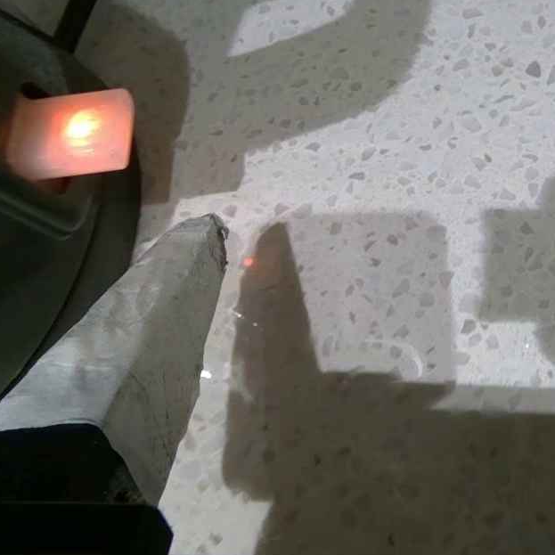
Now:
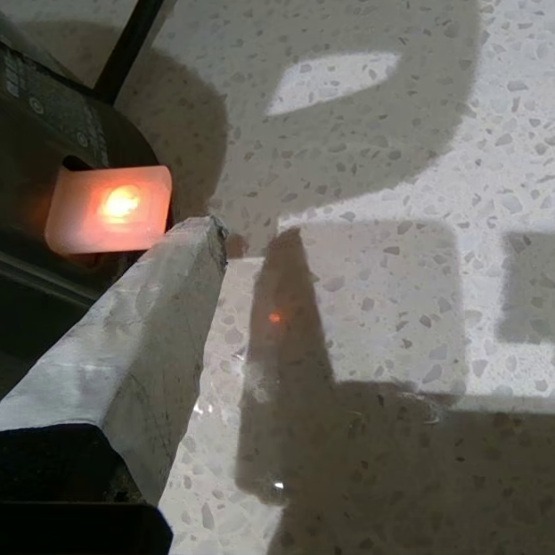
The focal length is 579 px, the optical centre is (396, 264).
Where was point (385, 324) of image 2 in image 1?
[353, 247]
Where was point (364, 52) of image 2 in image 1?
out of view
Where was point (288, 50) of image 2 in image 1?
out of view
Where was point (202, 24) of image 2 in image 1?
out of view
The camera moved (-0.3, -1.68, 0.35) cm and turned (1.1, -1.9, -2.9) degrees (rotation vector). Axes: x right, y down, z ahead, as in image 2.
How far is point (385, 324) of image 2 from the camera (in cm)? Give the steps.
In image 1: (353, 247)
Lens distortion: small
With the camera's turn undone = (353, 247) rotated by (-1.1, 1.9, 2.9) degrees = (373, 256)
Parallax in y = 256 − 324 = -68 px
Pixels from centre = 256 − 264 = -8 px
Depth = (focal length × move down − pixels from centre × move ahead) ÷ parallax = (579 × (-1.68) − (-8) × 0.35) ÷ (-68) = (-972.72 − (-2.8)) ÷ (-68) = -969.92 ÷ (-68) = 14.3 cm
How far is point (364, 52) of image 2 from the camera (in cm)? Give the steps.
In image 1: out of view, so can't triangulate
Estimated depth ≈ 17.0 cm
